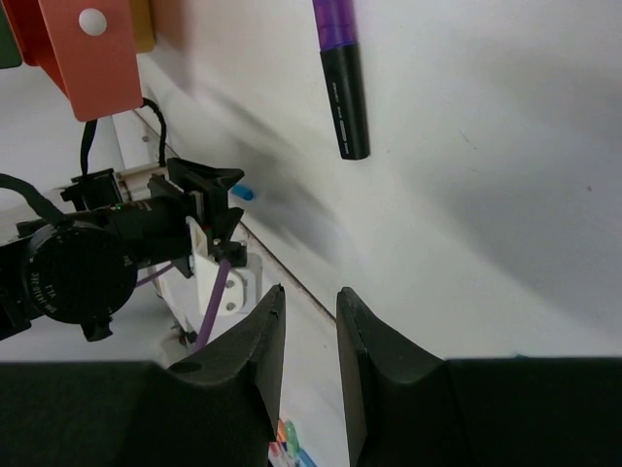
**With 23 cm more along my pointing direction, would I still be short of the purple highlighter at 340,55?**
No

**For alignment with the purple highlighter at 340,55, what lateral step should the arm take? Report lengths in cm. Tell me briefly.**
It comes to 1.9 cm to the right.

